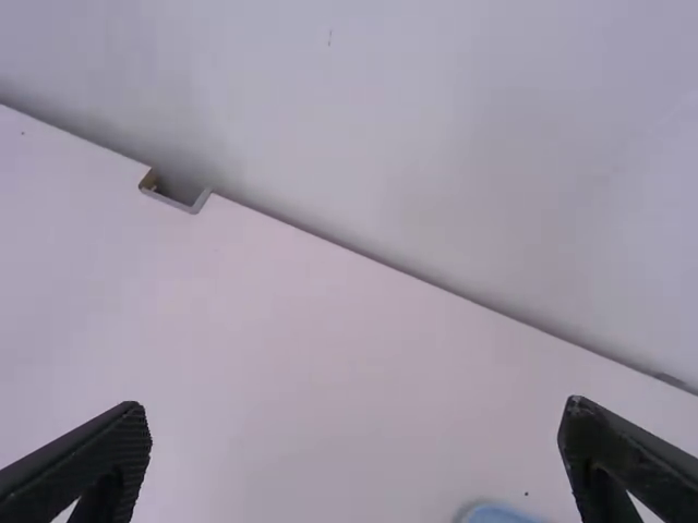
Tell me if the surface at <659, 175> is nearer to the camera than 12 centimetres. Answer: No
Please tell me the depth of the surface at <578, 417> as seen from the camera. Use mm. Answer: 87 millimetres.
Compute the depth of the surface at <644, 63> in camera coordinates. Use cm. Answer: Estimated at 23.0 centimetres.
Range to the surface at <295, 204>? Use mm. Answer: Roughly 439 millimetres from the viewpoint.
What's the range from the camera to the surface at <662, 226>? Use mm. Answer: 312 millimetres.
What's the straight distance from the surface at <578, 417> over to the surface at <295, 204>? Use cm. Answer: Looks like 37.9 centimetres.
